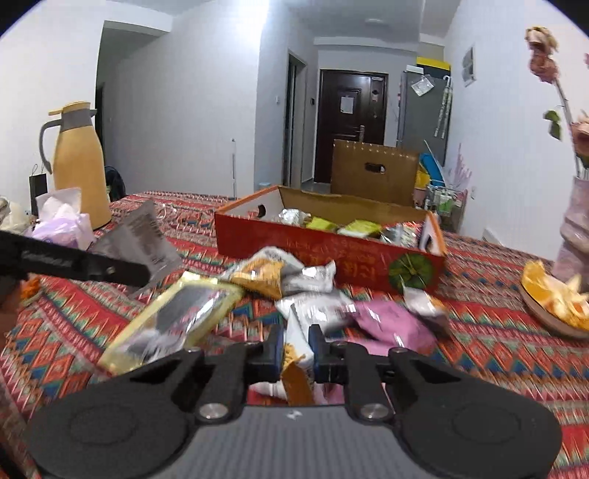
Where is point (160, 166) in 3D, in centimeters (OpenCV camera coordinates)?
(-173.6, -127.7, 304.5)

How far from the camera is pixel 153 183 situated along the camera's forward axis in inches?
126.04

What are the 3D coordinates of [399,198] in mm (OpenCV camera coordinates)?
(441, -288, 1089)

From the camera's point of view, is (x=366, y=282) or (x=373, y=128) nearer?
(x=366, y=282)

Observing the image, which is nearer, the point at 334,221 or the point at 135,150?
the point at 334,221

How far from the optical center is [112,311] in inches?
10.55

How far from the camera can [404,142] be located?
8.223 feet

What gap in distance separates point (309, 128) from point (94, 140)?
4143 mm

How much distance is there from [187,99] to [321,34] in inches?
98.61

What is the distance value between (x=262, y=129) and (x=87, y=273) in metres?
2.947

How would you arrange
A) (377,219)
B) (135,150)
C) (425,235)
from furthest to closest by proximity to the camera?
(135,150) → (377,219) → (425,235)

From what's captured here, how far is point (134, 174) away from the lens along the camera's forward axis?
3.261m

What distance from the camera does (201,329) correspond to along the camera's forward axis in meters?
0.251

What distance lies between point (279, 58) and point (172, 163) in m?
1.833

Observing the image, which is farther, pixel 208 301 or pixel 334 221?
pixel 334 221

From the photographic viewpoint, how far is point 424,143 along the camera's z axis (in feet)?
7.970

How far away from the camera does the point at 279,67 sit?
8.527 feet

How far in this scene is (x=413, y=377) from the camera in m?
0.068

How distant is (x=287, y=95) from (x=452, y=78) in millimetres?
2098

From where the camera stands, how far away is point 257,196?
48.9 centimetres

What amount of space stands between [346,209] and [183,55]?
327.4 centimetres

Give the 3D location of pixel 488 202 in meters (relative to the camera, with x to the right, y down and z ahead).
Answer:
(1.066, -0.349, 1.212)

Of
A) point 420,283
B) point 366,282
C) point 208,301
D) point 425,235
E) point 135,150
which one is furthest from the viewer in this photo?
point 135,150
